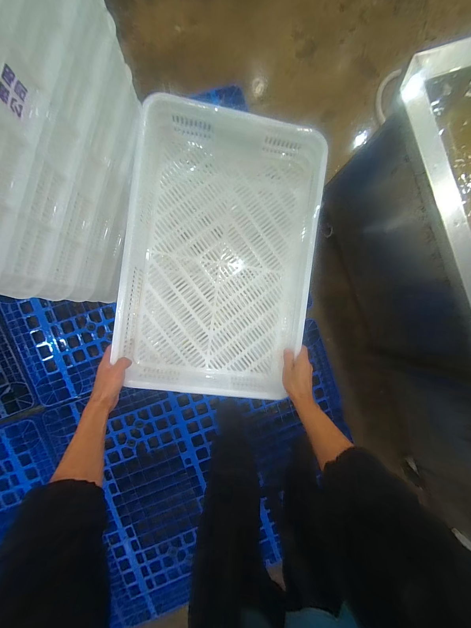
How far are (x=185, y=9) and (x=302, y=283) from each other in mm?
1595

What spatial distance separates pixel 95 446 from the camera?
38.8cm

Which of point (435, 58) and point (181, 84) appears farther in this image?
point (181, 84)

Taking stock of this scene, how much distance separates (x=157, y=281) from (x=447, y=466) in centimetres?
128.6

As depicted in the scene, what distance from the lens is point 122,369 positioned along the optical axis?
18.99 inches

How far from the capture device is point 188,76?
1169 mm

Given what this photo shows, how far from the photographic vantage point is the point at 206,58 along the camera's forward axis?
118.4 cm

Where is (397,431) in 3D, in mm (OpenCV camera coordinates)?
(824, 599, 1219)

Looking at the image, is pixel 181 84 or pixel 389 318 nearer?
pixel 389 318

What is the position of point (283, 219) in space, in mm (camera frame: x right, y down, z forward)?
(127, -249, 629)

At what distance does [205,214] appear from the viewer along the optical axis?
603 millimetres

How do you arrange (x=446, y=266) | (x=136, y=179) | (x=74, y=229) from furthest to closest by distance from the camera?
(x=446, y=266) → (x=74, y=229) → (x=136, y=179)

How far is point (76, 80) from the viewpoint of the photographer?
42.7 centimetres

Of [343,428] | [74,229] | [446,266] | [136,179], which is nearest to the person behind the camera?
[136,179]

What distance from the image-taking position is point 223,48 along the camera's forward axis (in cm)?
119.8

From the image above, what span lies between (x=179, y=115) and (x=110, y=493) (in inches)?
52.38

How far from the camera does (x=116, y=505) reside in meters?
1.002

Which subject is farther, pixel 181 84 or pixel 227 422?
pixel 181 84

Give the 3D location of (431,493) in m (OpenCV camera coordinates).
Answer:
(0.865, 0.790, 1.055)

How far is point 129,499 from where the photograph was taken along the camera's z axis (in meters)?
1.016

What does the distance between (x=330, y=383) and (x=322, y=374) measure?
5.7 centimetres

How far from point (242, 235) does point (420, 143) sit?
1.523ft

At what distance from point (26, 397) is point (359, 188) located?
5.173 ft
